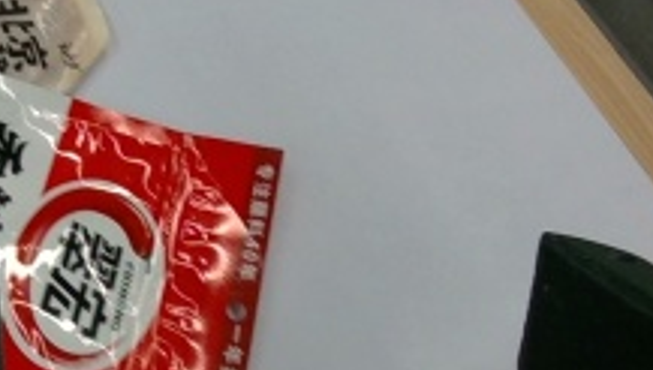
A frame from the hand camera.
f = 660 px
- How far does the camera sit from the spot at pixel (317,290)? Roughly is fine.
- About 31 cm
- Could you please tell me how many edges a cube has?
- Twelve edges
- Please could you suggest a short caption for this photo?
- Glossy packaging on a pale surface
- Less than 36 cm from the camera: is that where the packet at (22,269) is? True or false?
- True
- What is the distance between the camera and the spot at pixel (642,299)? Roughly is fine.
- About 8 cm
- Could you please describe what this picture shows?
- A shiny red-and-white packet with Chinese writing lies on a pale surface beside part of a beige item with dark writing, with a dark object at the lower right and a wooden edge at the upper right.
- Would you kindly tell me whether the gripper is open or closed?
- Unclear, as both jaws can't be seen
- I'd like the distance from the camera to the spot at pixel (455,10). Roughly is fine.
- About 44 cm
